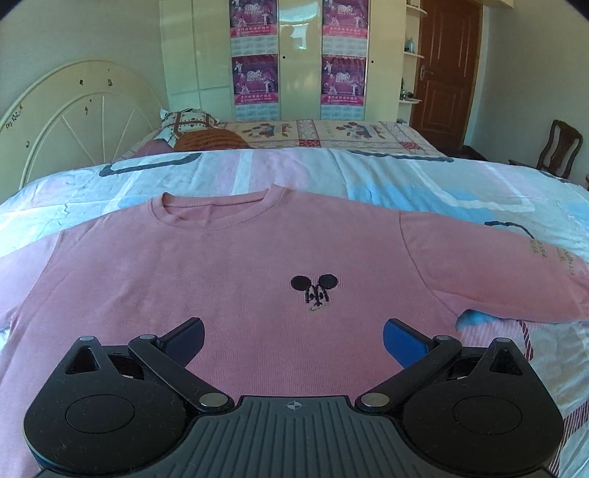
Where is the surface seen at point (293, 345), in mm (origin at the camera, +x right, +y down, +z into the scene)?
(-2, 74, 218)

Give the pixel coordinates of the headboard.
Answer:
[74, 121]

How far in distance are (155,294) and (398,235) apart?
0.932ft

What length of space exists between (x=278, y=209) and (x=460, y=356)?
12.31 inches

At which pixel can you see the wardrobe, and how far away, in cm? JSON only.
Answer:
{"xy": [294, 59], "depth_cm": 188.6}

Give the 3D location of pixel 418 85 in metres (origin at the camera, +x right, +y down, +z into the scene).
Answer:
(1.356, -1.882, 2.410)

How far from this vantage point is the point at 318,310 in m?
0.244

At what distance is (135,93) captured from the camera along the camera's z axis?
1397 millimetres

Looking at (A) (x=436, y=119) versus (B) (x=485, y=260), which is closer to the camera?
(B) (x=485, y=260)

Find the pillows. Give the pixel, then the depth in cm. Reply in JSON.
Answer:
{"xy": [201, 134], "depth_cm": 124.5}

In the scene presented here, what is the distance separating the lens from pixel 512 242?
0.313m

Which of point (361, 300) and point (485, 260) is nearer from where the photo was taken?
point (361, 300)

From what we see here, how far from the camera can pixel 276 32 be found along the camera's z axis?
1709mm

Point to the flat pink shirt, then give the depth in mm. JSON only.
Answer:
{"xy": [228, 272], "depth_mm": 281}

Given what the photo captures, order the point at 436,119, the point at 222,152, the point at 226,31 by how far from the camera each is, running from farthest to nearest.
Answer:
the point at 436,119
the point at 226,31
the point at 222,152

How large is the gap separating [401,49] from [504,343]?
2692mm

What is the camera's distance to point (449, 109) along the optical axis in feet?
8.468

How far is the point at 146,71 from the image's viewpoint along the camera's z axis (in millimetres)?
1522

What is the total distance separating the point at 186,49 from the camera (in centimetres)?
171.0

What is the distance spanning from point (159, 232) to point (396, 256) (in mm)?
295

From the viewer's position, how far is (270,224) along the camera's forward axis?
0.341 meters
